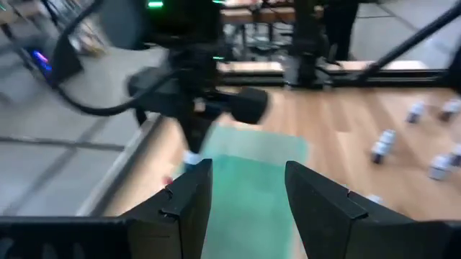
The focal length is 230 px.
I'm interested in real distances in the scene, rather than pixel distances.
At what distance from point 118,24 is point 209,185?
0.18 m

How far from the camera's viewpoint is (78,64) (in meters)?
3.33

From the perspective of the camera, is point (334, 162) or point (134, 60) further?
point (134, 60)

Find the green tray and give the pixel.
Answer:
(247, 179)

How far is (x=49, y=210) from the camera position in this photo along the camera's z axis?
1.47 m

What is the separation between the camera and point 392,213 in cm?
6.2

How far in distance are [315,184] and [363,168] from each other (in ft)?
1.33

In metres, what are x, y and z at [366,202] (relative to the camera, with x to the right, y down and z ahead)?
(0.040, 0.021, 0.069)

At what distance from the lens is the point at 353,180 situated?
405 millimetres

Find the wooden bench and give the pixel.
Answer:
(345, 129)

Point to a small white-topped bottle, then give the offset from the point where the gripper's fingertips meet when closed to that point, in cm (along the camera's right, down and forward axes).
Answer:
(192, 158), offset (-6.9, 1.9, 23.6)

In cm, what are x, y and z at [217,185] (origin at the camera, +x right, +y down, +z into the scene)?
(-2.6, 9.6, 42.4)

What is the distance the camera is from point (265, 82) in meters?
0.70

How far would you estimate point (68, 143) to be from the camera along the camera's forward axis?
2019 mm

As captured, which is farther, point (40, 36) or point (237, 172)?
point (40, 36)

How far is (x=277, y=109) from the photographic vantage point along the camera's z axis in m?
0.60

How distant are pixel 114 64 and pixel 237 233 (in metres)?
3.75

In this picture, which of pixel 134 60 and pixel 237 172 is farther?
pixel 134 60

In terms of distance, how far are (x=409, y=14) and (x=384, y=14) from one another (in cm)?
37.1

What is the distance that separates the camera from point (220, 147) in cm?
49.8
